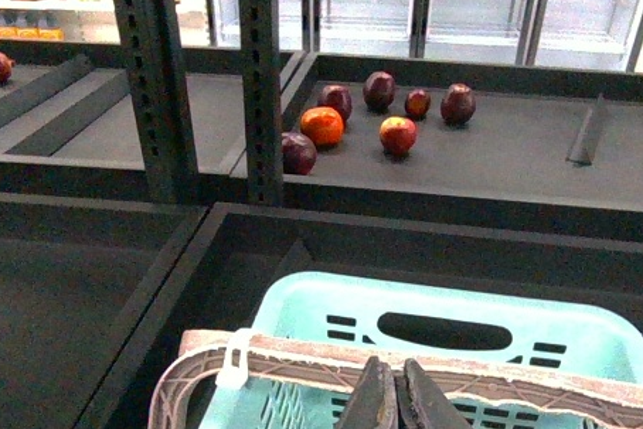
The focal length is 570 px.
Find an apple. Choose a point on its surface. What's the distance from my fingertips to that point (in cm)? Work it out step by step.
Where the fingertips would meet: pixel (388, 373), depth ~ 10.2 cm
Apple: pixel (398, 133), depth ~ 112.2 cm
Forward = object depth - fingertip depth = 112.2 - 10.2 = 102.0 cm
Right of the fingertips ~ 10.9 cm
Down from the fingertips ~ -26.1 cm
Total distance = sqrt(forward**2 + right**2 + down**2) = sqrt(102.0**2 + 10.9**2 + (-26.1)**2) = 105.8 cm
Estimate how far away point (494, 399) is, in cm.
22.3
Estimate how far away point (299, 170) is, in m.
1.02
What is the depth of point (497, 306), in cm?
44.0
